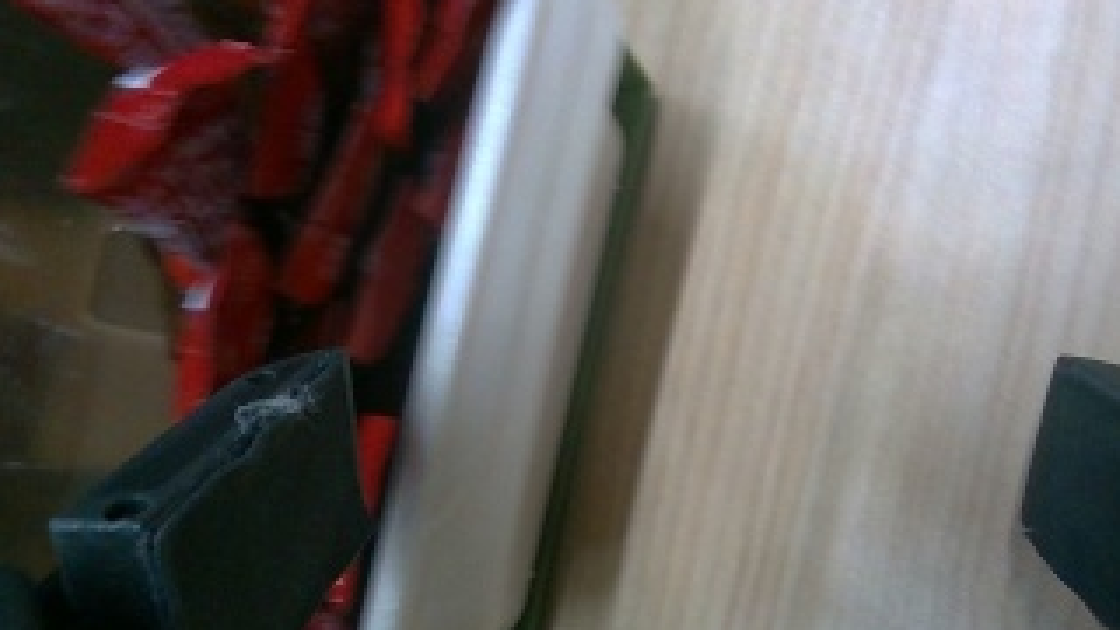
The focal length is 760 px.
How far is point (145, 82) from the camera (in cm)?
8.6
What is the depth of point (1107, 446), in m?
0.08
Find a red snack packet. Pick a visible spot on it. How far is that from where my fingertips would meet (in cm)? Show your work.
Where the fingertips would meet: pixel (687, 415), depth ~ 11.4 cm
Red snack packet: pixel (162, 152), depth ~ 8.6 cm
Ahead = object depth - fingertip depth = 8.6 - 11.4 = -2.8 cm
Right of the fingertips ~ -6.2 cm
Down from the fingertips ~ -3.2 cm
Distance = sqrt(ahead**2 + right**2 + down**2) = sqrt((-2.8)**2 + (-6.2)**2 + (-3.2)**2) = 7.5 cm
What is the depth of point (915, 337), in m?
0.12
